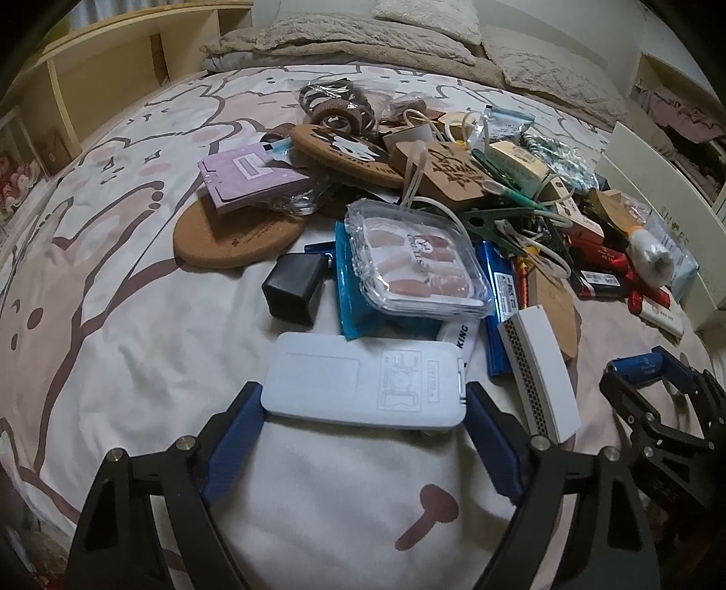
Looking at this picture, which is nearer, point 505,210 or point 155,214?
point 505,210

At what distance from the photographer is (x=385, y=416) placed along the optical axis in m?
0.101

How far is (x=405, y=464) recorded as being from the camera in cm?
10.1

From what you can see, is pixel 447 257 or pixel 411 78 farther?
pixel 411 78

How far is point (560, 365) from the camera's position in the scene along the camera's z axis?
0.340 feet

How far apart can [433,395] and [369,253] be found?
6.6 cm

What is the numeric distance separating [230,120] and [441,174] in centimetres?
34.3

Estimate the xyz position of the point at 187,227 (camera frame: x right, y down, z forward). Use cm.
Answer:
(-11.7, -5.7, 15.6)

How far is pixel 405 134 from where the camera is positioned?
0.638ft

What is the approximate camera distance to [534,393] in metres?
0.106

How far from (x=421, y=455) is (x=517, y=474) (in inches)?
1.90

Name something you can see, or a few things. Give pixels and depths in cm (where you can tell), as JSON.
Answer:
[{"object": "clear nail box", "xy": [414, 261]}, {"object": "flat white case", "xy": [365, 380], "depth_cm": 10.9}]

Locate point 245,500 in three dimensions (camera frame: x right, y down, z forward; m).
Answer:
(-0.046, 0.077, 0.086)

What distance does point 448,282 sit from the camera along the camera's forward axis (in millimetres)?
135

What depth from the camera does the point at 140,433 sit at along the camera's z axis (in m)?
0.091

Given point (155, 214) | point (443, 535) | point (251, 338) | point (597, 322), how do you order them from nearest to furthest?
point (443, 535) → point (251, 338) → point (597, 322) → point (155, 214)

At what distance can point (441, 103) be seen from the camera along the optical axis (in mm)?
388

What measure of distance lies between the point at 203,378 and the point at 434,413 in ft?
0.335
